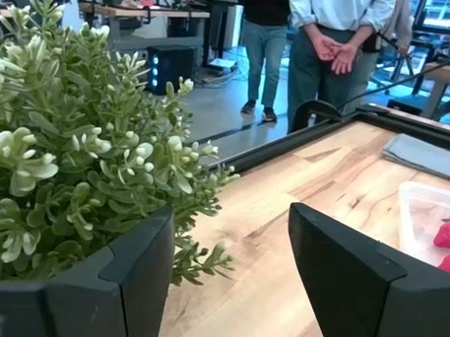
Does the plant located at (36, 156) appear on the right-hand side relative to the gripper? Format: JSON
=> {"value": false}
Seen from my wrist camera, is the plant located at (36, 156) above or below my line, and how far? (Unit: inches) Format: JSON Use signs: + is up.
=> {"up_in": 1.0}
